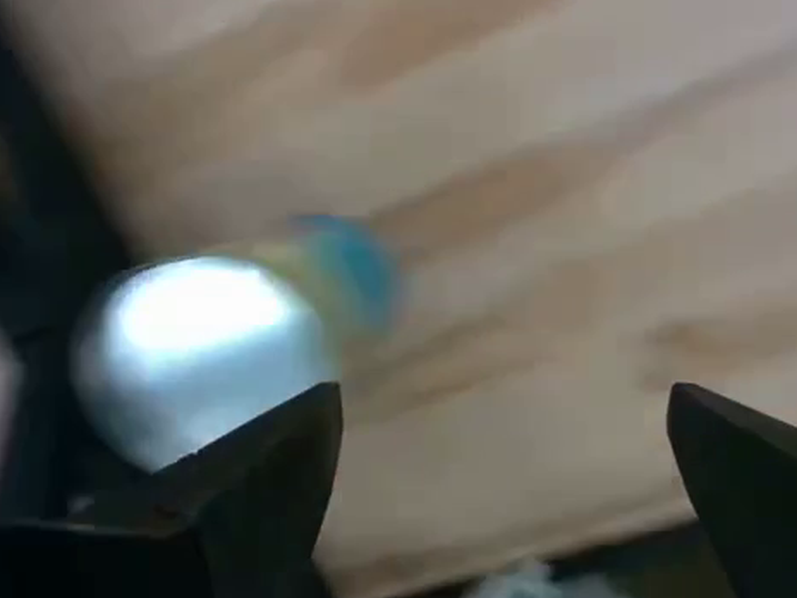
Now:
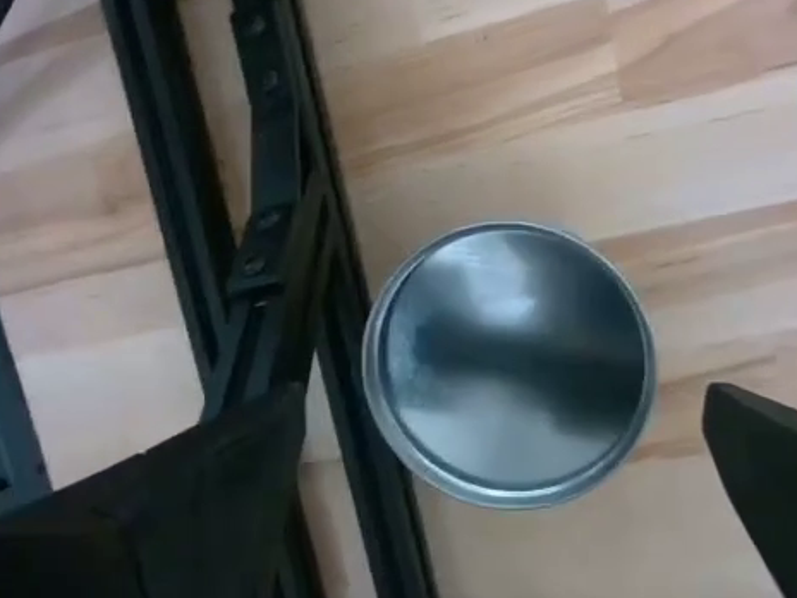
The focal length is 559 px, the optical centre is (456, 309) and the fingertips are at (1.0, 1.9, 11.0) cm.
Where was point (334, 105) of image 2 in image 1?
[73, 136]
